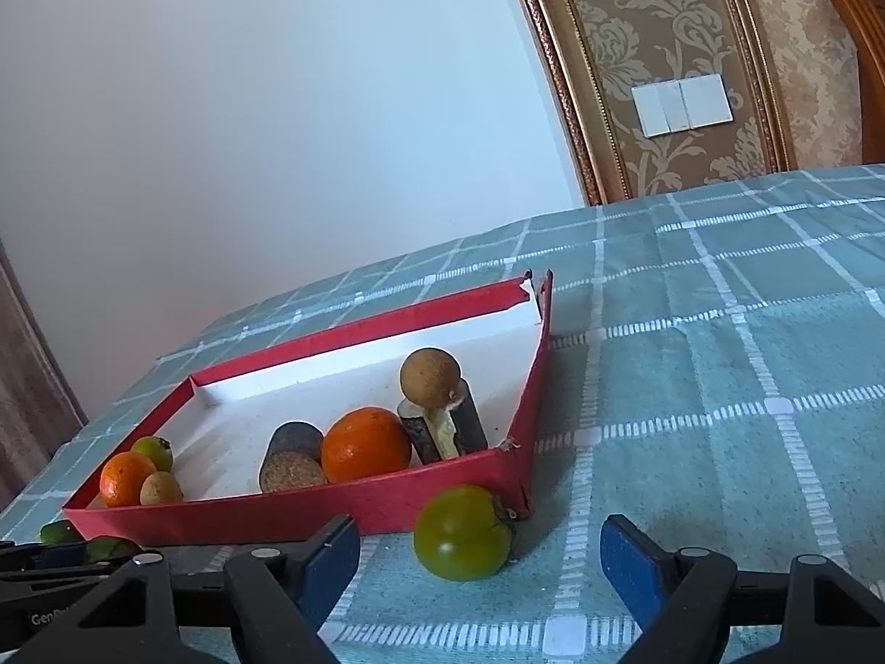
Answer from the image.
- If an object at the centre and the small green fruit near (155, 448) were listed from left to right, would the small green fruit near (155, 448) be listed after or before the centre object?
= before
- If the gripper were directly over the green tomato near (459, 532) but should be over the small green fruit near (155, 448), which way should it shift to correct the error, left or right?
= left
